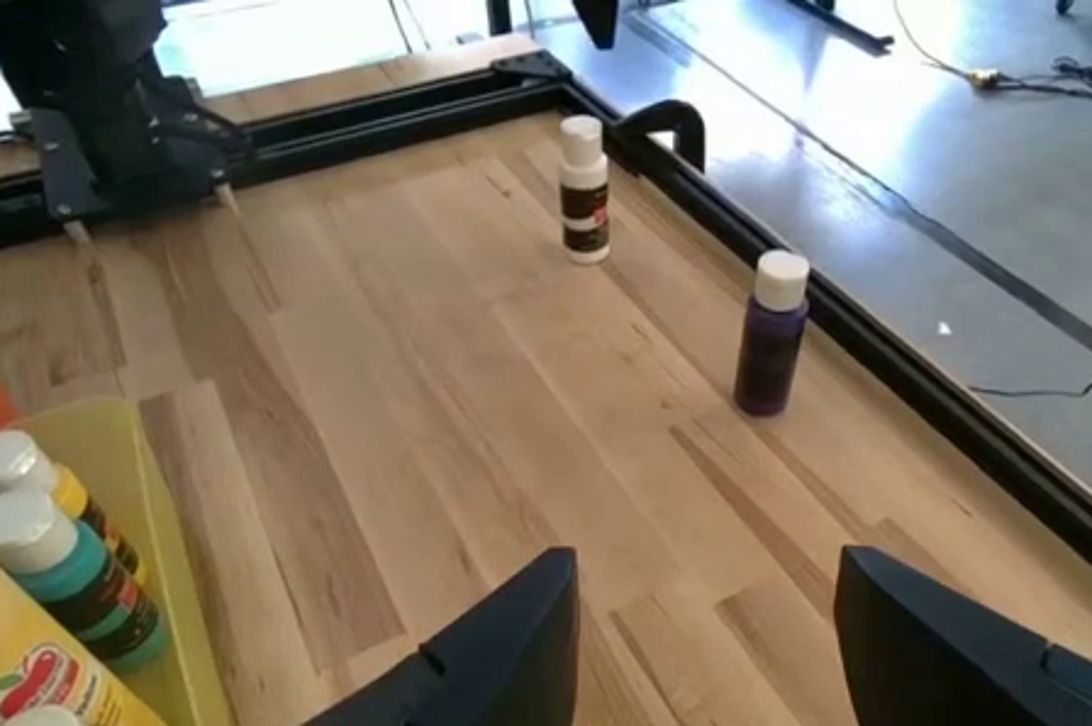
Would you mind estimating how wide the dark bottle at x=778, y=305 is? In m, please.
0.03
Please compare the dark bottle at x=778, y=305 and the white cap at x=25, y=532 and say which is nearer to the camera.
white cap
